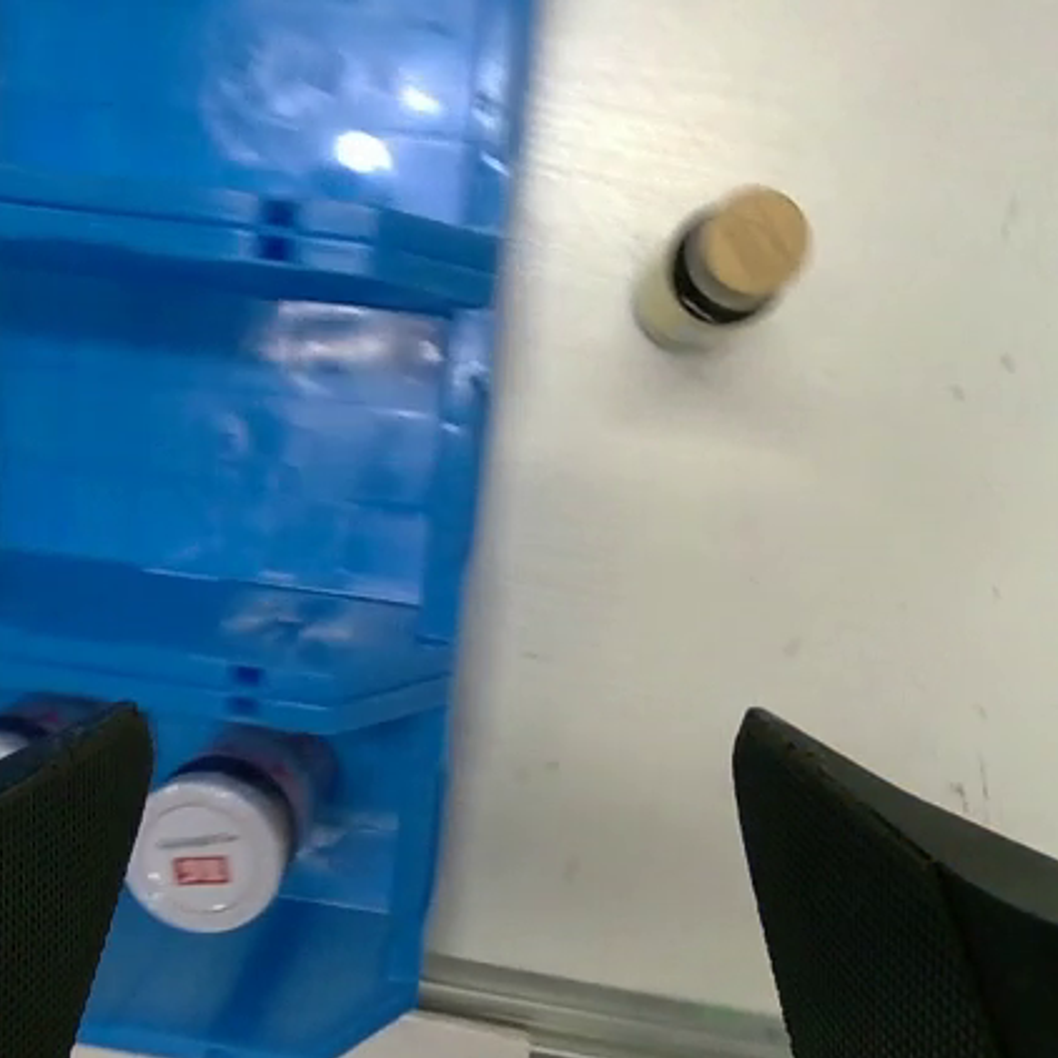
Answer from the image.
Which one is more distant from the lens: the blue bin seen at x=119, y=106 or the gold cap seen at x=755, y=239? Use a full sentence.
Answer:
From the camera's viewpoint, the farther of the blue bin seen at x=119, y=106 and the gold cap seen at x=755, y=239 is the blue bin.
Is the gold cap seen at x=755, y=239's width bigger than 6 cm? Return a boolean.
Answer:
false
